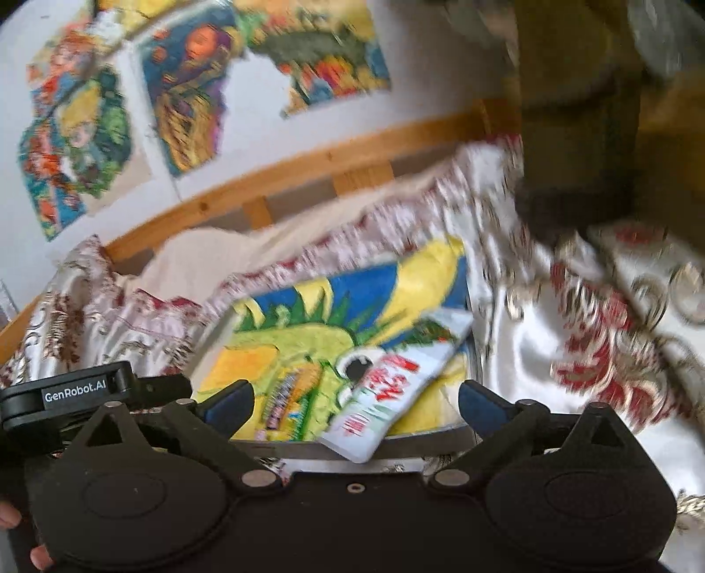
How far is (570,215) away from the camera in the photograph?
259 millimetres

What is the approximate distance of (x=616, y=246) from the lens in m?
0.217

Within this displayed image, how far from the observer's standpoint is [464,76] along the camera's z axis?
1.806 feet

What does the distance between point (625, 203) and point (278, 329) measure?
18.02 inches

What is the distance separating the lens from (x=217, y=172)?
2.137 feet

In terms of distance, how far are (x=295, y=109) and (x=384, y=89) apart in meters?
0.188

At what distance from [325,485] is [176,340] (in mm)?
551

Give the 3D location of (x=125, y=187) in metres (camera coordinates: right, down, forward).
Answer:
(-0.581, -0.294, 0.641)

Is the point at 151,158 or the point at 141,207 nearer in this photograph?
the point at 151,158

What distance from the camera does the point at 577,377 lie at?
8.56 inches

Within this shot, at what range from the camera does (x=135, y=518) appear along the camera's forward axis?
36 mm

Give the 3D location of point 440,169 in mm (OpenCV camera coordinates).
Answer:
(148, -238, 540)

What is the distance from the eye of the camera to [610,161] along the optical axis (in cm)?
21.9

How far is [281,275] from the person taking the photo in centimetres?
54.7

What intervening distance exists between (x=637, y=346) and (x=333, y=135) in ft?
2.113

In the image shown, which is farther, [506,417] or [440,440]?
[440,440]

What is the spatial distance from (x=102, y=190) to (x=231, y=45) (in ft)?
1.614

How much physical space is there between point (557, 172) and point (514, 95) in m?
0.398

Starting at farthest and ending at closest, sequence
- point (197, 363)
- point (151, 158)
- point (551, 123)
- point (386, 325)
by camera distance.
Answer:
point (151, 158), point (197, 363), point (386, 325), point (551, 123)

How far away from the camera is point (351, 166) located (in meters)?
0.601

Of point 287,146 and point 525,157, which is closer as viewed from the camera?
point 525,157

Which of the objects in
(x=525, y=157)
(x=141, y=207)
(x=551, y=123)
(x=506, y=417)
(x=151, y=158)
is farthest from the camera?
(x=141, y=207)

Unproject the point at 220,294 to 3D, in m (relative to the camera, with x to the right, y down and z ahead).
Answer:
(-0.235, -0.016, 0.534)
